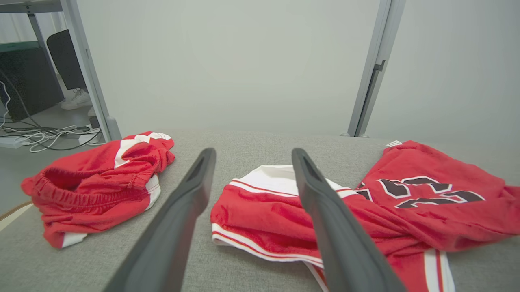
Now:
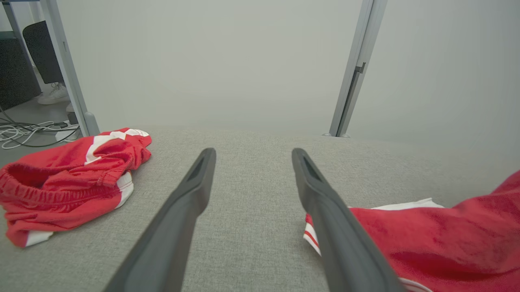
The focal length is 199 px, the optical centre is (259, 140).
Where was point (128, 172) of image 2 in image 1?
[155, 175]
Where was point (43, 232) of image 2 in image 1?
[78, 233]
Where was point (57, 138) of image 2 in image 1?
[80, 141]
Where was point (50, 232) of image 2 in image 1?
[84, 234]
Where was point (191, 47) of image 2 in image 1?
[208, 50]
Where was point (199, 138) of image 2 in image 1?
[219, 141]
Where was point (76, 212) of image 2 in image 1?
[109, 214]
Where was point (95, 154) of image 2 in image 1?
[123, 157]
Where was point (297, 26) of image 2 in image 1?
[314, 25]
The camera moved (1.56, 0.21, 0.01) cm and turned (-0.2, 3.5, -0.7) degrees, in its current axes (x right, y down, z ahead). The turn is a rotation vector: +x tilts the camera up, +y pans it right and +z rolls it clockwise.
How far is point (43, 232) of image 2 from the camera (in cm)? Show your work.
In image 1: (78, 233)
Lens distortion: too large to triangulate
Depth ≈ 18.9 cm
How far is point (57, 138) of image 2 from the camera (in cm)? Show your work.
In image 1: (80, 141)
Lens distortion: too large to triangulate
Depth ≈ 99.3 cm
